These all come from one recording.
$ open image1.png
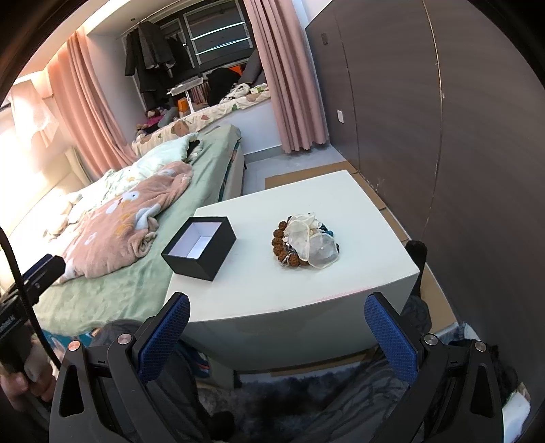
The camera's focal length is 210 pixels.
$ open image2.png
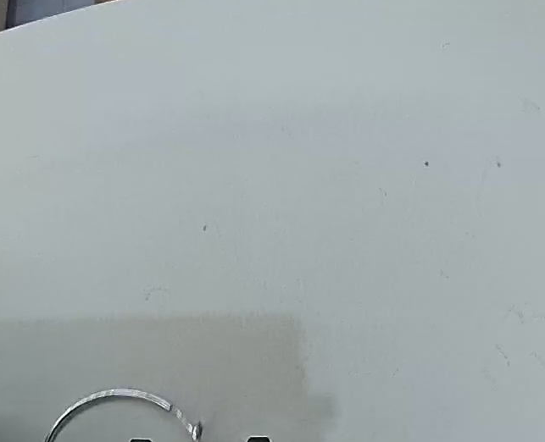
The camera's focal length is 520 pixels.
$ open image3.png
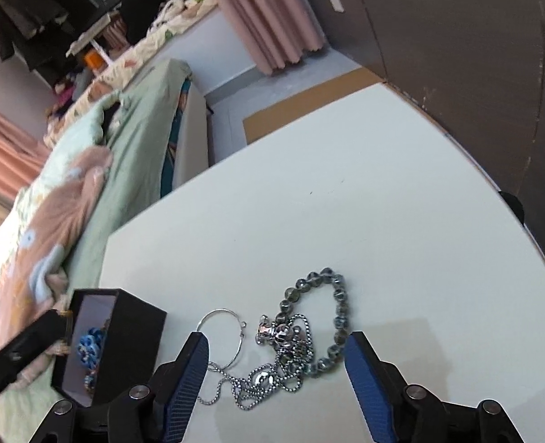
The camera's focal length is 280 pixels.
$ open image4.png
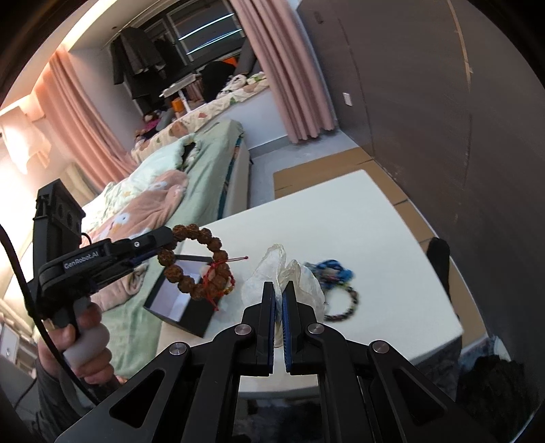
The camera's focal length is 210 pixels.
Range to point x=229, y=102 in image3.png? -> around 1.596 m
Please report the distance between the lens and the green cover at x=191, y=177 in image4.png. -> around 0.822 m
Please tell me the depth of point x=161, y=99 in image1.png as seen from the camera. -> around 1.794 m
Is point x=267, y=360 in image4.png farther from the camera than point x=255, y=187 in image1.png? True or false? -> false
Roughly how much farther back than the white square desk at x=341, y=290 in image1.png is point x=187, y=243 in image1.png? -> around 0.150 m
